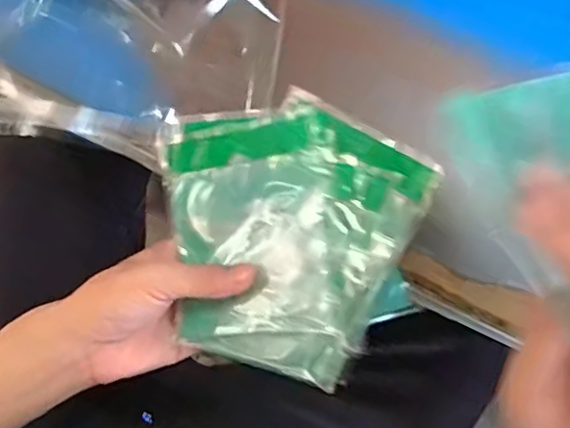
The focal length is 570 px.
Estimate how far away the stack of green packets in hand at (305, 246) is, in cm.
37.0
